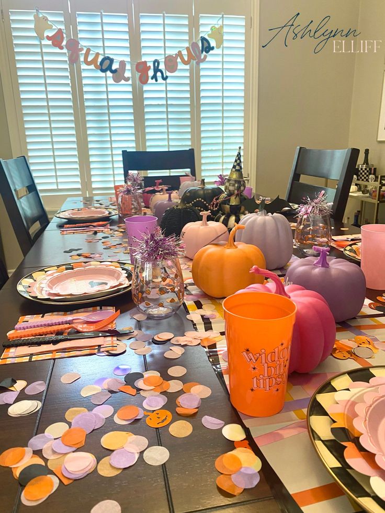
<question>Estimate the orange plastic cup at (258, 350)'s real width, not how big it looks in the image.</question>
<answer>2.8 inches or so.</answer>
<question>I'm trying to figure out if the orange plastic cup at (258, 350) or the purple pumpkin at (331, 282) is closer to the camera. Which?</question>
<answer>The orange plastic cup, it seems.</answer>
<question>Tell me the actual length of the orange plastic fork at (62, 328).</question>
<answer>close to 6.7 inches</answer>
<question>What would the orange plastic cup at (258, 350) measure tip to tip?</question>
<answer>Probably 5.6 inches.</answer>
